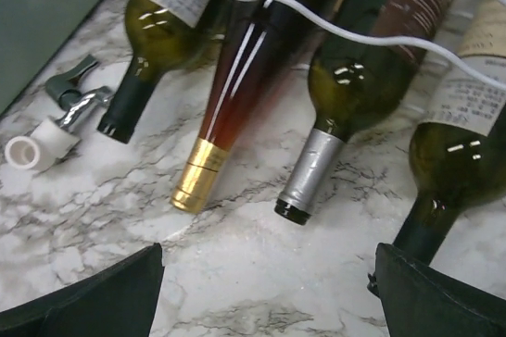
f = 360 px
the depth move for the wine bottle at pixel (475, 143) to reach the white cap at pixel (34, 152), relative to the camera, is farther
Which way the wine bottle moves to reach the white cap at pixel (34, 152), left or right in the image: left.
